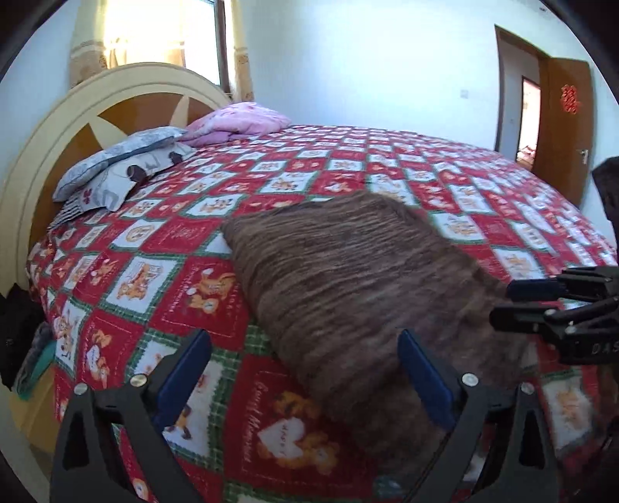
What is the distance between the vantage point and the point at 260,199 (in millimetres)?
344

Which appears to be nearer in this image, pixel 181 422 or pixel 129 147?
pixel 181 422

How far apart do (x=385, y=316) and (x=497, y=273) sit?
0.598 ft

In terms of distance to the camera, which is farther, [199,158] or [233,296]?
[199,158]

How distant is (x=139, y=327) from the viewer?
155 mm

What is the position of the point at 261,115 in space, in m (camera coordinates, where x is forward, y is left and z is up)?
(1.037, 0.212, 0.760)

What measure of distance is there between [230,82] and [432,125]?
1.771 metres

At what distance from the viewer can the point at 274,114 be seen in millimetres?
1172

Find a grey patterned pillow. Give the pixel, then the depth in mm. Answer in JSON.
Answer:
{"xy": [115, 158], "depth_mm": 446}

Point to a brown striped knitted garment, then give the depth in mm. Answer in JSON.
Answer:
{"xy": [348, 279], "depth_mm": 143}

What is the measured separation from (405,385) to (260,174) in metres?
0.466

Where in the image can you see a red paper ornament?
[568, 98]

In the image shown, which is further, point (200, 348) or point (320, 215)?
point (320, 215)

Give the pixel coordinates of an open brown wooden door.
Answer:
(565, 128)

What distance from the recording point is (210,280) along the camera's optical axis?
19.7cm

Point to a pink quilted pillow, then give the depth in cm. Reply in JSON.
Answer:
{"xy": [240, 119], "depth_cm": 92.5}

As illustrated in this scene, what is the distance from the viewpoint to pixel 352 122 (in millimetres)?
1868

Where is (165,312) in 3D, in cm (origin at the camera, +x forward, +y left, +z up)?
(16.8, 11.3, -4.1)

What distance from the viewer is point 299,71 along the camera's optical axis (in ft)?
5.423

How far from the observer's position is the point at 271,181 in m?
0.415

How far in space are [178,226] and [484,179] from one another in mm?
682

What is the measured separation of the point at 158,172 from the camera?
0.625 m
